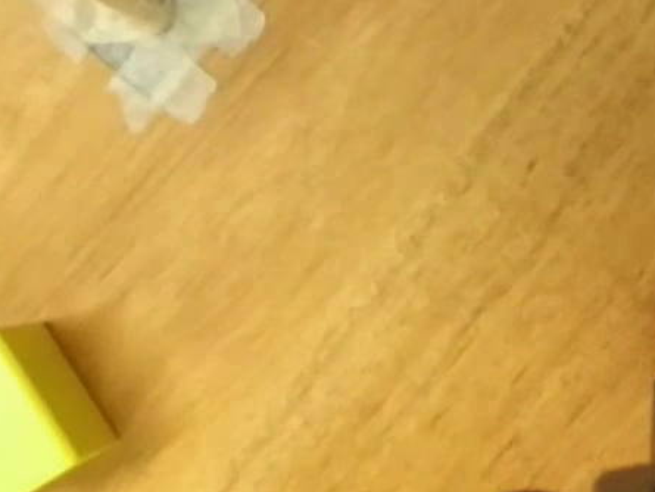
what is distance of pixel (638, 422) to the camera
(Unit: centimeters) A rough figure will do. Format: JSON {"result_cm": 23}
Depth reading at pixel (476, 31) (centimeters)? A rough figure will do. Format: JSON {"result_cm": 24}
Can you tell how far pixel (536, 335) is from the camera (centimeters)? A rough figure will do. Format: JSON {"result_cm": 24}
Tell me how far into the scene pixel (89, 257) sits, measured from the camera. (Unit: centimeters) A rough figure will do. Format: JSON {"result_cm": 27}
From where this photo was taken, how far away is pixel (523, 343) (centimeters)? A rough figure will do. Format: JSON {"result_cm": 24}
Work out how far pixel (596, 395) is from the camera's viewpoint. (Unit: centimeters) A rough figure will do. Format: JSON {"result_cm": 24}
